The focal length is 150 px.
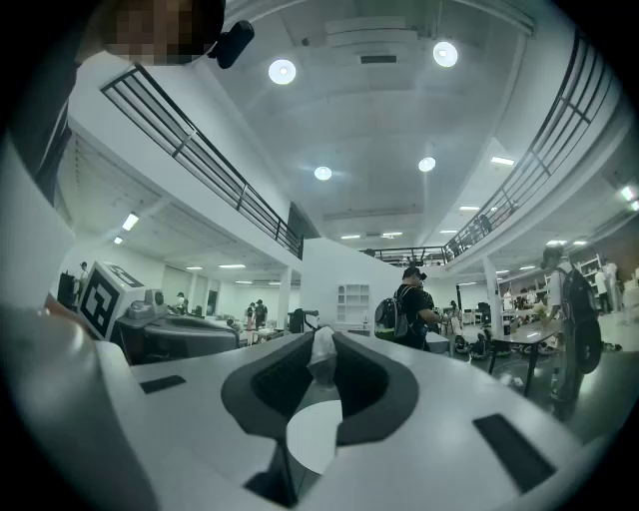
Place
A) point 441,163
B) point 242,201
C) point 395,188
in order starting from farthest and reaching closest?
point 395,188, point 441,163, point 242,201

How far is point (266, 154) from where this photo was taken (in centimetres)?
560.6

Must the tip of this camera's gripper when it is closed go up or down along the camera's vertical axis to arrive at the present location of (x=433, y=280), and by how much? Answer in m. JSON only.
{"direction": "down", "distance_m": 1.242}

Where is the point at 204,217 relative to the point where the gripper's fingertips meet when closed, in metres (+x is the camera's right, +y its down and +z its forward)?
(-2.510, -0.957, 2.641)

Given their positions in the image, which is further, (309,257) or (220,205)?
(309,257)

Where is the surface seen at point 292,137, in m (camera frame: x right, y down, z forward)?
(-1.182, -5.015, 5.215)

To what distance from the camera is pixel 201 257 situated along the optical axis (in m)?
5.929

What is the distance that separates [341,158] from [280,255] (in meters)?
5.169

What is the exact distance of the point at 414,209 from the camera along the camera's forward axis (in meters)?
9.009

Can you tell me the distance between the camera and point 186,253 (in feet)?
17.532

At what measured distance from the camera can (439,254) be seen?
8.125 meters

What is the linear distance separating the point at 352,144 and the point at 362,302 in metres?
6.623

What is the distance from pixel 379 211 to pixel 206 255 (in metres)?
10.267

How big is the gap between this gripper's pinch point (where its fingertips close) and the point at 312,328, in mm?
5065

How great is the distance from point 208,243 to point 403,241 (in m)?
14.434

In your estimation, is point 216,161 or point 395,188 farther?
point 395,188

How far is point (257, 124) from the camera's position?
4.507 meters

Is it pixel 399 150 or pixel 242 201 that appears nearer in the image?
pixel 242 201

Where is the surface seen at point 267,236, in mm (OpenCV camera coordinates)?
(-1754, -745, 4773)

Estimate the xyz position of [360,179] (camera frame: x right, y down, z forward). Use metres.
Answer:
(2.113, -4.199, 7.313)

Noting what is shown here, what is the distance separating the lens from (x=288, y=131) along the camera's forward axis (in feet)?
16.271

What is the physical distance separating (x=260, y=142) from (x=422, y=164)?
658.3 cm

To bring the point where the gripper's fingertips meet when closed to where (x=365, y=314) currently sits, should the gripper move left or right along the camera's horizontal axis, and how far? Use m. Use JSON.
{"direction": "right", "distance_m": 1.736}

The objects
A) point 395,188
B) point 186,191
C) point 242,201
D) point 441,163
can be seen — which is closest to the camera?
point 186,191

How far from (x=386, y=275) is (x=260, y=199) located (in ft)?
18.592

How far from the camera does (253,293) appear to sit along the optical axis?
9814 millimetres

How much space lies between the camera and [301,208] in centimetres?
873.0
